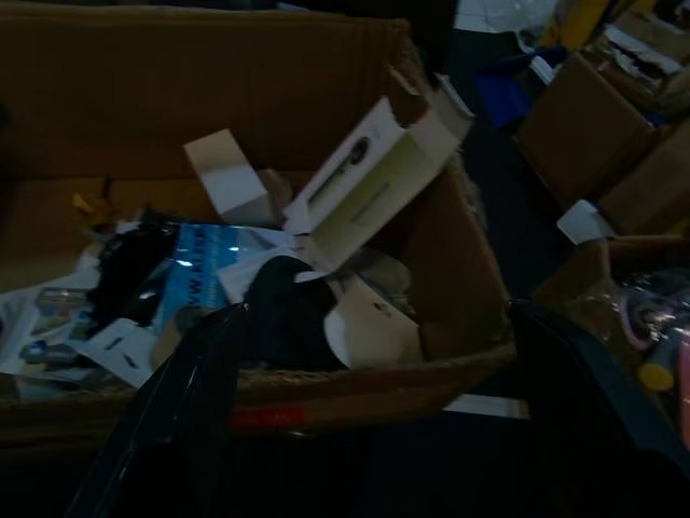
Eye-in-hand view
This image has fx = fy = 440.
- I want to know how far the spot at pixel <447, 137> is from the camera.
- 28.5 cm
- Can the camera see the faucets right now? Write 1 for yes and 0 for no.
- 0
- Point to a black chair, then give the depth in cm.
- There isn't a black chair in this view.
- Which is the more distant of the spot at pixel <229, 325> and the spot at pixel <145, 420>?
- the spot at pixel <229, 325>
